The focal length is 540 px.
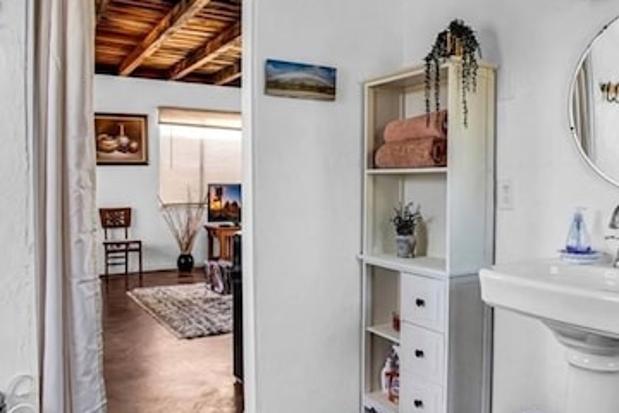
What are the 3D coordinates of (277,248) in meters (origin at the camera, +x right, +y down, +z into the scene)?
(-0.14, 0.20, 2.61)

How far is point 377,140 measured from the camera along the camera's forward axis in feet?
9.29

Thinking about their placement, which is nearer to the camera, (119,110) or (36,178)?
(36,178)

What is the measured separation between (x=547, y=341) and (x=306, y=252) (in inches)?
45.6

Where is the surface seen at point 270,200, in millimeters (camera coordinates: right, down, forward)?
(-175, -31, 2584)

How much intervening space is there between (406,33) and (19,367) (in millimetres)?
2357

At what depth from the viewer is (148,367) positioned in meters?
3.71

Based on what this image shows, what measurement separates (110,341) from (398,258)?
2695mm

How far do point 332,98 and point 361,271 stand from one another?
898 mm

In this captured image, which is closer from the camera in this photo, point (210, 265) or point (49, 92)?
point (49, 92)

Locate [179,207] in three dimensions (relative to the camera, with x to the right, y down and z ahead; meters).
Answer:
(-1.76, 0.00, 7.58)

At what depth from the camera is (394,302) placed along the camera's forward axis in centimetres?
292

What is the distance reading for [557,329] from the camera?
1.53m

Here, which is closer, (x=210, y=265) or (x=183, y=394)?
(x=183, y=394)

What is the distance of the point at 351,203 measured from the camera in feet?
9.18

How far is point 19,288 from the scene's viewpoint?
2.10m

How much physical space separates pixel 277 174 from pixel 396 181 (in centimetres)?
69

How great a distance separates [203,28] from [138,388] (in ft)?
10.3

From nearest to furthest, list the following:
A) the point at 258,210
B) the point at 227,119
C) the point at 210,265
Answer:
1. the point at 258,210
2. the point at 210,265
3. the point at 227,119

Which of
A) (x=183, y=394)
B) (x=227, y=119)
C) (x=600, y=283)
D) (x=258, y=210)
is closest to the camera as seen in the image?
(x=600, y=283)

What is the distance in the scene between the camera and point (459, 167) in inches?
87.6

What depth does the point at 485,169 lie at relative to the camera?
2.32 metres

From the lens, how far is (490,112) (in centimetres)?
232
